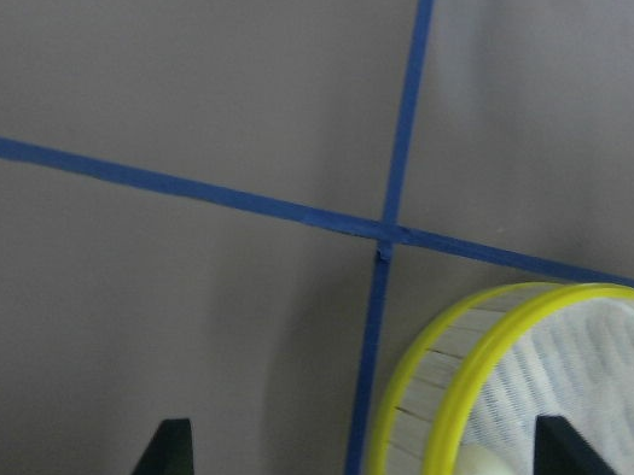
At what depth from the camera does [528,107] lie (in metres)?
0.364

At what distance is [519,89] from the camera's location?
362 millimetres

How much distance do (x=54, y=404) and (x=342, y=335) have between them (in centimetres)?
14.7

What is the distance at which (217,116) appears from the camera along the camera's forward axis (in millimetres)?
295

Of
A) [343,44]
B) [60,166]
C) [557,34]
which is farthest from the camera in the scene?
[557,34]

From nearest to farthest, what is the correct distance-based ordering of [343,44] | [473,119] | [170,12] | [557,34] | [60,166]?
1. [60,166]
2. [170,12]
3. [343,44]
4. [473,119]
5. [557,34]

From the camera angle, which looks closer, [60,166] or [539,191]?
[60,166]

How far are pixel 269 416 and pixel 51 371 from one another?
0.110 m

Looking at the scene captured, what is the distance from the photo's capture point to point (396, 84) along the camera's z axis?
0.332 meters

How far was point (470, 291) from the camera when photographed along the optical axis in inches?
13.41

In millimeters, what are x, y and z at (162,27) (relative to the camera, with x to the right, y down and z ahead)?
(-80, -109, 288)

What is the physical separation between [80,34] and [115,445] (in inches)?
7.95

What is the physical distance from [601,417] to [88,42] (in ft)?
1.170

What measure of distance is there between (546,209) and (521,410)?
0.426 feet

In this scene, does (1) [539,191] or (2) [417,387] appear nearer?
(2) [417,387]

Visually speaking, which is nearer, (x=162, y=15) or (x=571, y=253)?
(x=162, y=15)

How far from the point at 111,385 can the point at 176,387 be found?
31 mm

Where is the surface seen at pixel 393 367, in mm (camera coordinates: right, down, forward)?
(43, 74, 320)

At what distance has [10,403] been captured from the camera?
0.257 metres

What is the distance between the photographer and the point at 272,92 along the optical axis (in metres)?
0.306

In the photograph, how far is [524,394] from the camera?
0.320m

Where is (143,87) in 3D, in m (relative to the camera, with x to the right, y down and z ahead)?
(-0.089, -0.077, 0.283)

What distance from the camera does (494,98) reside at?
13.99 inches
